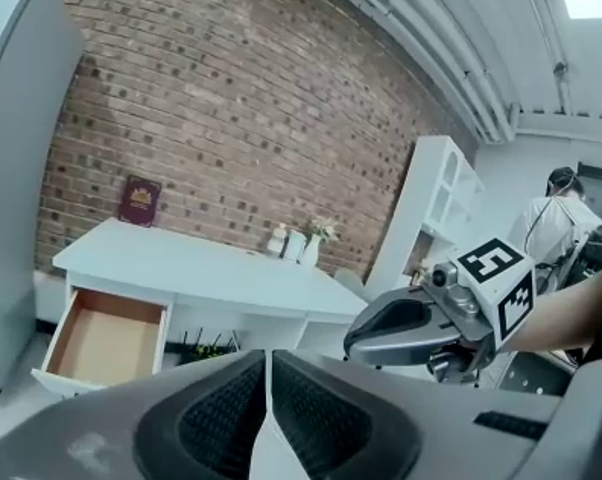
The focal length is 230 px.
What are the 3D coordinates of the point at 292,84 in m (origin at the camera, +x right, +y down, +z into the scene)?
(-0.022, -0.866, 1.140)

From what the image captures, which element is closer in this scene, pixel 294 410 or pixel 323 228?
pixel 294 410

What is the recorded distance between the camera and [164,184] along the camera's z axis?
0.959 metres

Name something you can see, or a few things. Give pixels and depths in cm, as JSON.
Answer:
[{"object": "drawer", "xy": [101, 339], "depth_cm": 50.5}]

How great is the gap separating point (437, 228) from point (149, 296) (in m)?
1.848

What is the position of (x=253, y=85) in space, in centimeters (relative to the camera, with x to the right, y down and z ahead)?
(-22.3, -80.1, 103.7)

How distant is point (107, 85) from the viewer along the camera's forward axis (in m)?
0.687

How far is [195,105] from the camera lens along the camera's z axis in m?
0.926

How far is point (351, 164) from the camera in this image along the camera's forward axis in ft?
4.912

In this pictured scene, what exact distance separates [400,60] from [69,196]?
2355 mm

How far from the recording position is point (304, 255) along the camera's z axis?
4.477ft

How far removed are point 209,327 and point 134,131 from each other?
1.104 metres

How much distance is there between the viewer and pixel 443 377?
226 millimetres

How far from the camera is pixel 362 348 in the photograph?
0.206 meters

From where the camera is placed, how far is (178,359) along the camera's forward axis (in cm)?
114.0

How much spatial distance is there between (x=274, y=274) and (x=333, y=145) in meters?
0.883

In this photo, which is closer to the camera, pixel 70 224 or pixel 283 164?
pixel 70 224

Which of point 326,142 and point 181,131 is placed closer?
point 181,131
